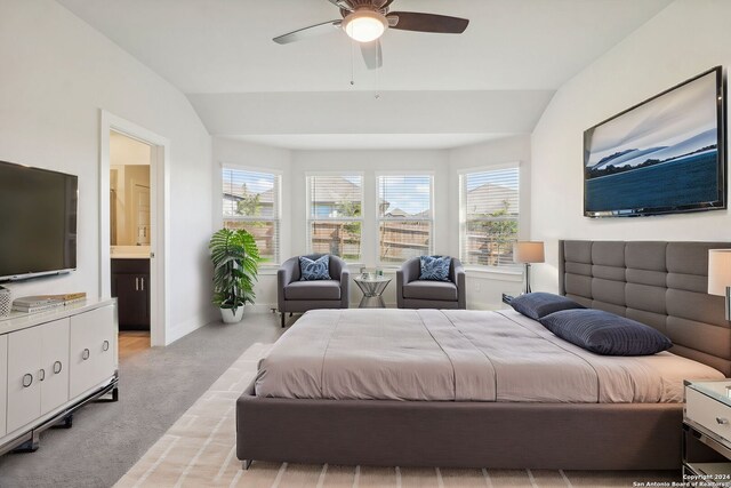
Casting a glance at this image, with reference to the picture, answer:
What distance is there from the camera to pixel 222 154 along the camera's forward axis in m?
5.33

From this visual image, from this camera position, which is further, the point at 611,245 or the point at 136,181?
the point at 136,181

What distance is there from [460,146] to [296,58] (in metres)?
3.10

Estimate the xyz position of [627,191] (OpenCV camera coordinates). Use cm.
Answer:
(207, -41, 286)

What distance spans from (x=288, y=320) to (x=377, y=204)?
7.60 ft

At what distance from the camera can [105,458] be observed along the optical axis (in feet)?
6.57

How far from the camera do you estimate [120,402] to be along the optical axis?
2.67 meters

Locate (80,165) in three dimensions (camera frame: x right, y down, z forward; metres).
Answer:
(-2.27, -0.63, 2.89)

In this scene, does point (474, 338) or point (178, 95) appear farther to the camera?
point (178, 95)

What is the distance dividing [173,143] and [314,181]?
227 centimetres

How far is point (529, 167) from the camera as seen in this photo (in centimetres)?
494

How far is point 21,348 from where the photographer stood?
191 cm

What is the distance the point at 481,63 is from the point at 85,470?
4.27 metres

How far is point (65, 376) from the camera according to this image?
2.21m

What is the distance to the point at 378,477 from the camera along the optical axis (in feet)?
6.04

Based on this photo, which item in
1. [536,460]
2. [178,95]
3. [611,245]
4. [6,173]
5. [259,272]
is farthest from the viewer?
[259,272]

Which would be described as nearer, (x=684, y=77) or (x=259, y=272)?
(x=684, y=77)

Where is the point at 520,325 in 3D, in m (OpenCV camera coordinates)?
(1.16, 0.61, 2.73)

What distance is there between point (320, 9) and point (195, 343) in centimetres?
356

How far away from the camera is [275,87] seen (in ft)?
13.5

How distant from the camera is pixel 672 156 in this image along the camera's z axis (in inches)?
96.8

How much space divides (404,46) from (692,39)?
6.64ft

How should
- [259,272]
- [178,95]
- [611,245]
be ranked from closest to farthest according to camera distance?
[611,245], [178,95], [259,272]
